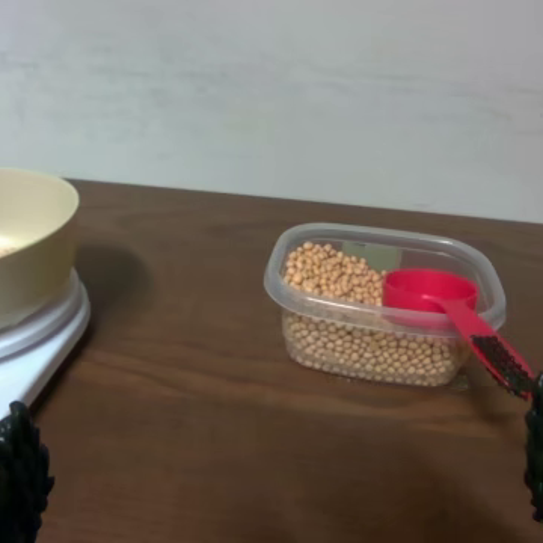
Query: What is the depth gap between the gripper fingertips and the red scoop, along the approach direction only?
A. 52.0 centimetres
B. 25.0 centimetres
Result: B
